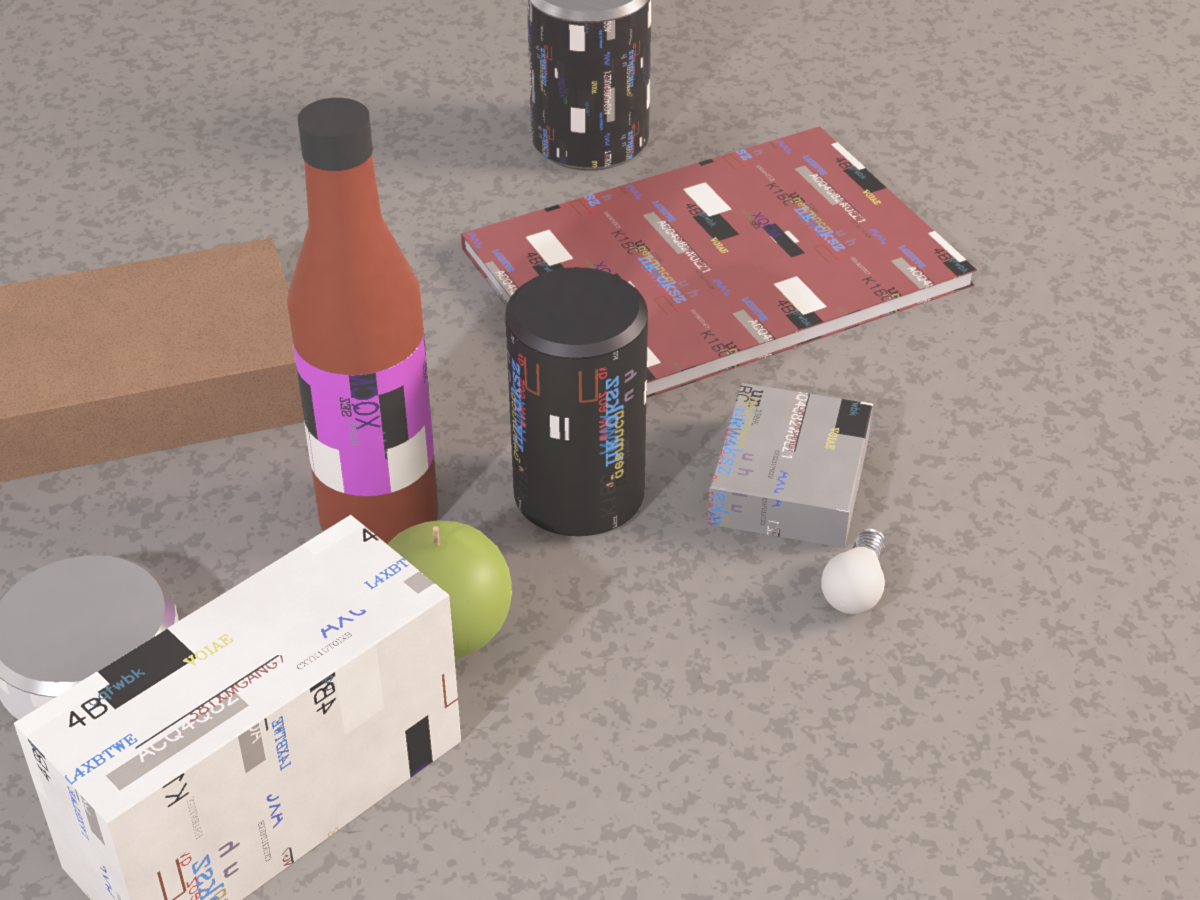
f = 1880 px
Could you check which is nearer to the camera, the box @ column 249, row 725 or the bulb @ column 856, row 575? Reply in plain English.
Closer: the box
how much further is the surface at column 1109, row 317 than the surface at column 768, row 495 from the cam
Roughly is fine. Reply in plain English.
14 cm.
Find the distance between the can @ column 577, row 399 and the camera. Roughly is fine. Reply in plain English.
The camera is 86 cm from the can @ column 577, row 399.
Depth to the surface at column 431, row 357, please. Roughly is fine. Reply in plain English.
Close to 103 cm.
